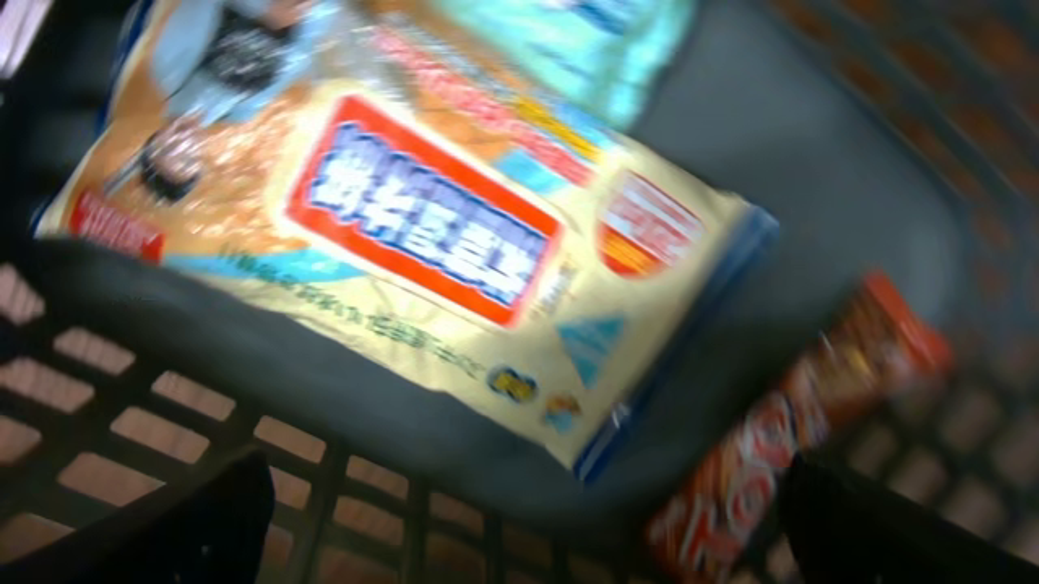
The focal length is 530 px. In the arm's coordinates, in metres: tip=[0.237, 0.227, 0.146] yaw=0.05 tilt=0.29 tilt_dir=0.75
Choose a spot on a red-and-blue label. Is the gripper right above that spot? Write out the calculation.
Red-and-blue label: pixel (421, 258)
Spot straight below the gripper: (462, 317)
Offset right in the picture ≈ -0.014 m
Offset up in the picture ≈ 0.022 m
Picture right, in the arm's axes = (cos(yaw), sin(yaw)) = (cos(0.05), sin(0.05)) = (0.999, 0.050)
Picture up, in the arm's axes = (-sin(yaw), cos(yaw)) = (-0.050, 0.999)
Move = offset right * picture right + offset up * picture up = -0.014 * (0.999, 0.050) + 0.022 * (-0.050, 0.999) = (-0.015, 0.021) m
Target = tip + move = (0.237, 0.227) + (-0.015, 0.021) = (0.222, 0.248) m
Distance to move = sqrt((-0.015)^2 + 0.021^2) = 0.026 m
Lined up (within 0.02 m)? 0.026 >= 0.02, so no
